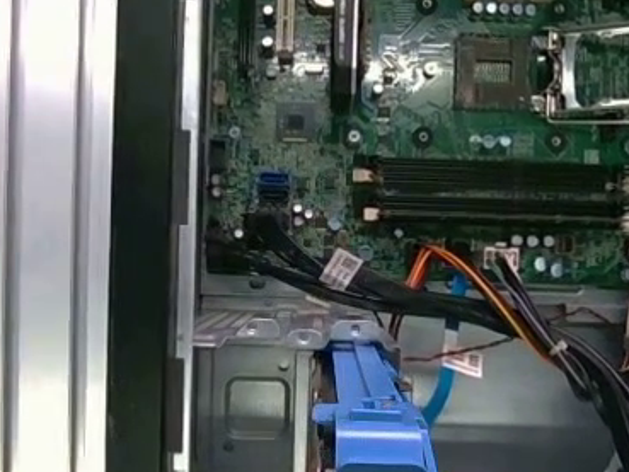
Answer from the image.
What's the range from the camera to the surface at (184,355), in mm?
227
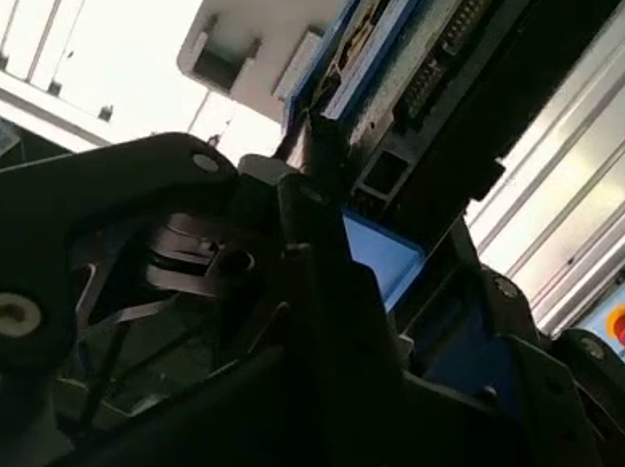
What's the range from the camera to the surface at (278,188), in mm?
115
